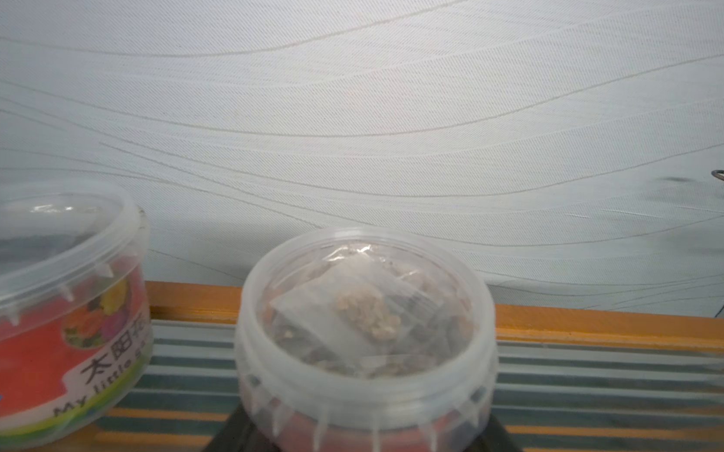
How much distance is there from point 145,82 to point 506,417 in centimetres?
37.9

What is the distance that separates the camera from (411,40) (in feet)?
0.93

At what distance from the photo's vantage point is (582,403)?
0.440 feet

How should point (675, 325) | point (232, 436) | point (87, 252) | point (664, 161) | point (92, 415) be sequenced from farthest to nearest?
point (664, 161)
point (675, 325)
point (92, 415)
point (87, 252)
point (232, 436)

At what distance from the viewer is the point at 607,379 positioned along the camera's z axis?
14.6 cm

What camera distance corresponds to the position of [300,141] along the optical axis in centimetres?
32.6

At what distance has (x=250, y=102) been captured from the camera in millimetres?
304

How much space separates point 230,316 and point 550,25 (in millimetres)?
371

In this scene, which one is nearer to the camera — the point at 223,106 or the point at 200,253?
the point at 223,106

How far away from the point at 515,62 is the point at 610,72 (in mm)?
110

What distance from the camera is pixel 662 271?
448 millimetres

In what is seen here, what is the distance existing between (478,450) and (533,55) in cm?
34.9

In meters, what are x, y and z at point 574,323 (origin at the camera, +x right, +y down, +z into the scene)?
(0.121, 0.052, 0.169)

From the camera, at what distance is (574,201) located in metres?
0.38

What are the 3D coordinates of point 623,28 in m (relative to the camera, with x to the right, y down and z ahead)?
(0.269, -0.191, 0.287)

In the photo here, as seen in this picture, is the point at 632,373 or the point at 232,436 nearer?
the point at 232,436

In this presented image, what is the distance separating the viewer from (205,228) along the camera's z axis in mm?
372

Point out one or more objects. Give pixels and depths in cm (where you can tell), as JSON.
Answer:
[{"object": "shelf", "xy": [628, 324], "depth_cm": 17.3}, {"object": "seed container", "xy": [365, 317]}]
